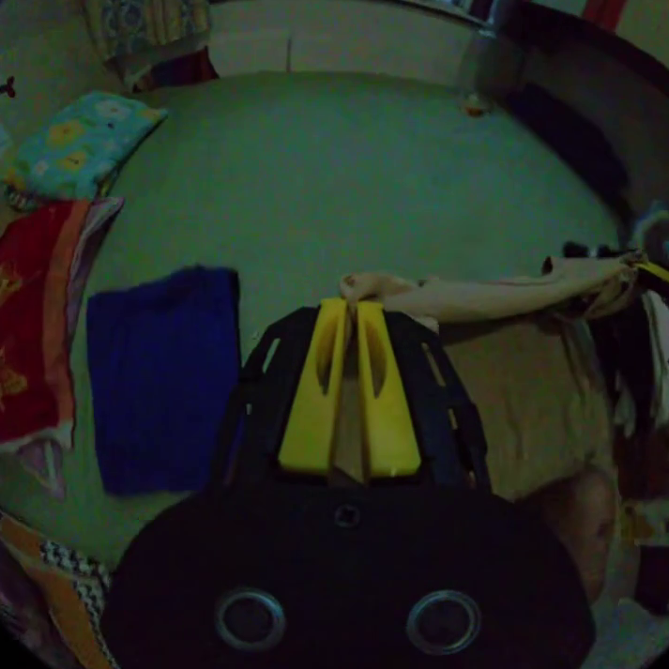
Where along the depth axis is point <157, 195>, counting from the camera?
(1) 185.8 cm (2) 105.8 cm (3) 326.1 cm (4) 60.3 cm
4
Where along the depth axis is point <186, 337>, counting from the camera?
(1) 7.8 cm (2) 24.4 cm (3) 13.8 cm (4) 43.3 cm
4
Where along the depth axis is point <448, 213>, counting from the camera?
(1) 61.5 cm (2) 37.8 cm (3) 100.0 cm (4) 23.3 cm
1
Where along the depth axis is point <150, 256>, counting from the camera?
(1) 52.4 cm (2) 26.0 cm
1
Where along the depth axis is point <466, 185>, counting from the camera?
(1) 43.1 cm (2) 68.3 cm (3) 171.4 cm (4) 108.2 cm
2
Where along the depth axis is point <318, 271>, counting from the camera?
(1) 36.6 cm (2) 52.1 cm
2
